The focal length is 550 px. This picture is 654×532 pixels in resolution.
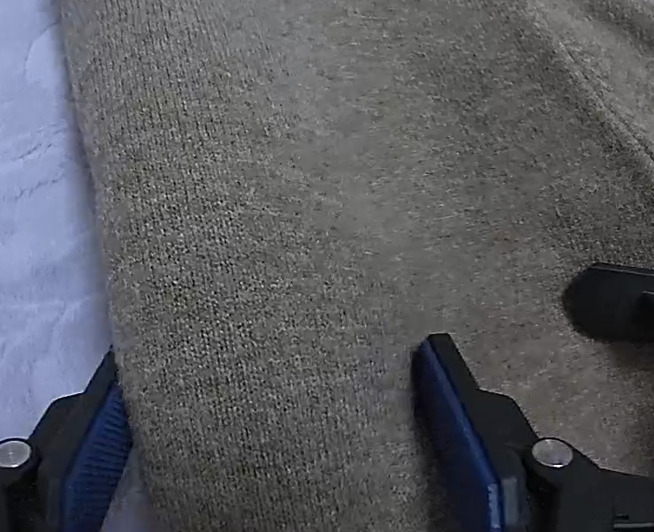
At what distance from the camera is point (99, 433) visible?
0.09m

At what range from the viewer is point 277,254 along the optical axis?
111mm

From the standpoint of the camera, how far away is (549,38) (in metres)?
0.17

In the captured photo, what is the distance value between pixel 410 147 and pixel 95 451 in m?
0.12

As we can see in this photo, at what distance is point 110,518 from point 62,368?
0.04m

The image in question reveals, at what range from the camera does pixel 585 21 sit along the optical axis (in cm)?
17.6

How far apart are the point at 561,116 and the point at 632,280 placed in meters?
0.06

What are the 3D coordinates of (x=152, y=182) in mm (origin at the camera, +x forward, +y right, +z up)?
(111, -37, 17)

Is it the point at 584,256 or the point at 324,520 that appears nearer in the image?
the point at 324,520

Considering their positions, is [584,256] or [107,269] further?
[584,256]

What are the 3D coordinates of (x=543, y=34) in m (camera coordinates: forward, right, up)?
(0.168, 0.078, 0.079)

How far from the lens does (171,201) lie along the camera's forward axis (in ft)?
0.36

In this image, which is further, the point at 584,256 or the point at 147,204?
the point at 584,256

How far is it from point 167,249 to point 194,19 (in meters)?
0.07

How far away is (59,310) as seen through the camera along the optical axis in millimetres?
127

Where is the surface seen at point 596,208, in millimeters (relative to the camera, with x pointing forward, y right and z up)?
(153, 83, 16)

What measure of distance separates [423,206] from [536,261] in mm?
37

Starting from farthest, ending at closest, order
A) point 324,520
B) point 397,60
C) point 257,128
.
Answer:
1. point 397,60
2. point 257,128
3. point 324,520

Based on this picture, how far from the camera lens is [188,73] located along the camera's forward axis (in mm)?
122

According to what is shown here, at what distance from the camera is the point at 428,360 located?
0.11 meters

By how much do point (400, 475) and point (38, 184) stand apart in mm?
118

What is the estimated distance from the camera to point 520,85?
0.17 metres

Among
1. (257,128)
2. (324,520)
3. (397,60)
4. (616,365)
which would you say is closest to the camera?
(324,520)
